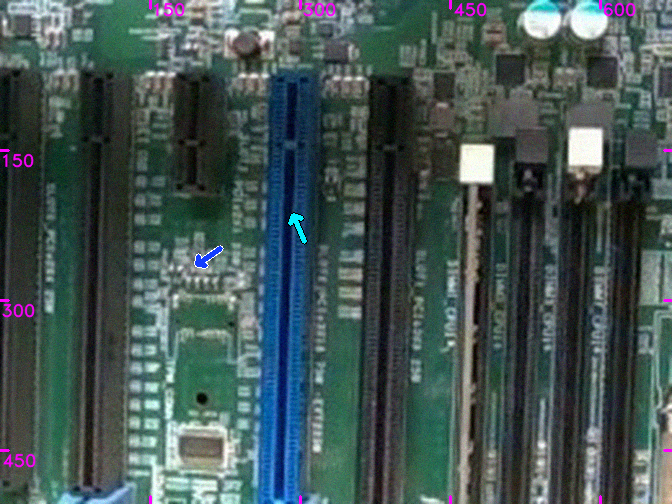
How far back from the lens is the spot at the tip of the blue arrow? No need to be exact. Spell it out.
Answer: Two hundred twenty-two millimetres.
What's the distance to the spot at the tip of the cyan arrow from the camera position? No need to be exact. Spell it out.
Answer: Two hundred twelve millimetres.
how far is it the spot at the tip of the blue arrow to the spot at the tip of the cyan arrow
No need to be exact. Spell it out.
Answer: Twenty-six millimetres.
